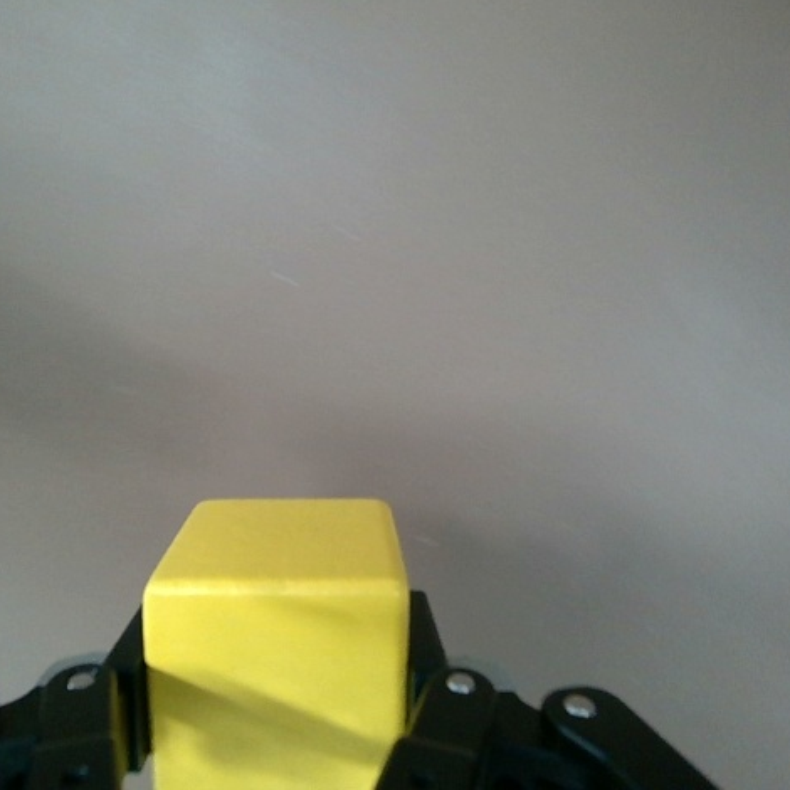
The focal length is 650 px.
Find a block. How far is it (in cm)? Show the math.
Position in the image: (276, 597)
Edge pixels: (145, 644), (407, 644)
Apparent size = 407 - 145 = 262 px
Actual size: about 5.0 cm
Depth = focal length * actual size / apparent size = 650 * 5.0 / 262 = 12.4 cm
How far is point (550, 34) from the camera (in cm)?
27.1
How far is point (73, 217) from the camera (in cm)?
30.2
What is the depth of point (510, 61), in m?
0.274
